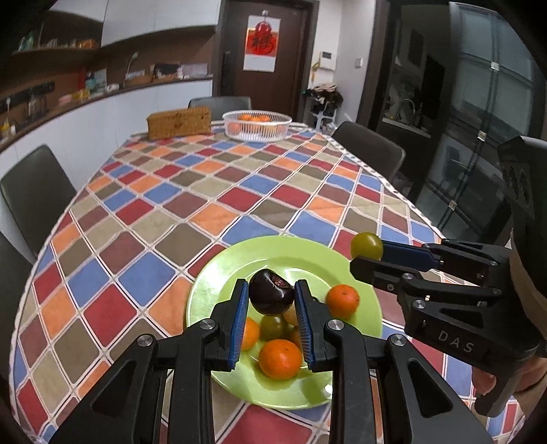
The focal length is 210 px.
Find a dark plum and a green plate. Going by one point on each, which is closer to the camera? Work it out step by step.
Dark plum: pixel (270, 293), depth ≈ 11.9 cm
Green plate: pixel (295, 258), depth ≈ 27.9 cm
Depths: 11.9 < 27.9
Answer: dark plum
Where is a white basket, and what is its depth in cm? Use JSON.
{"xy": [240, 130], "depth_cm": 68.9}
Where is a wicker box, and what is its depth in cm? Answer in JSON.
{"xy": [192, 121], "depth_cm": 67.4}
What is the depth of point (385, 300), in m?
0.251
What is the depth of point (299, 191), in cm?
44.2
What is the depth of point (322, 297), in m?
0.243
